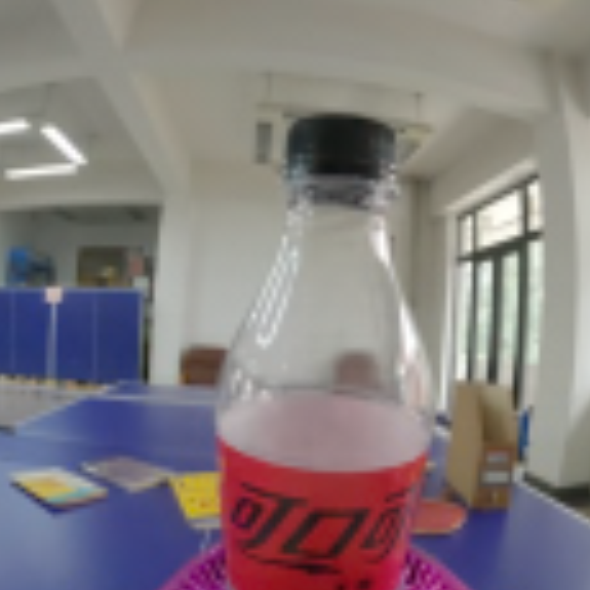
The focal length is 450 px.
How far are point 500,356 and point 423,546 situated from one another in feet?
15.679

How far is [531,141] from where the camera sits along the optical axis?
3885 mm

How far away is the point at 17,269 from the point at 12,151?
2.782m

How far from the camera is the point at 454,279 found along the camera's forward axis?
20.182 feet

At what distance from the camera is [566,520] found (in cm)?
69.9

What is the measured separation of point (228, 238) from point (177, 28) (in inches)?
159.80

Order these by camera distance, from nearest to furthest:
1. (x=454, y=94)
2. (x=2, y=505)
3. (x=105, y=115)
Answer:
(x=2, y=505)
(x=454, y=94)
(x=105, y=115)

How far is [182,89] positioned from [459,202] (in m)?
3.747

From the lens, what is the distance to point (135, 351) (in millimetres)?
6135

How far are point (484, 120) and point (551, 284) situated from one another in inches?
93.24

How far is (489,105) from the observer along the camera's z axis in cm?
319.0

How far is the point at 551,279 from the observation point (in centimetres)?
312.4

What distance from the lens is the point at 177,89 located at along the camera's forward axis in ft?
14.378

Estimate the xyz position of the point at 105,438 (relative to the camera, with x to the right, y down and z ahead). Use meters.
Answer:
(-0.581, 0.414, 1.222)

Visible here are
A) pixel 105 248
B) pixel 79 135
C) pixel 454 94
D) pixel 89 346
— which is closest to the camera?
pixel 454 94

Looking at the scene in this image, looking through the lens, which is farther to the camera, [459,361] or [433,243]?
[433,243]

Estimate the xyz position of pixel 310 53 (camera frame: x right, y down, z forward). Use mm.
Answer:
(88, -1712, 2826)

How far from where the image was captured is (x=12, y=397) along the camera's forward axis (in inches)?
48.43

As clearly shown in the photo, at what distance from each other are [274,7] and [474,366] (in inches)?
188.05

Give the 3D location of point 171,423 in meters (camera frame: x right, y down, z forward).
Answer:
(-0.448, 0.449, 1.528)

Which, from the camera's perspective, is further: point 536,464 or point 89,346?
point 89,346

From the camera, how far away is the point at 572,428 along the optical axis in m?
2.707

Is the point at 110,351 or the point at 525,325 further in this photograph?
the point at 110,351
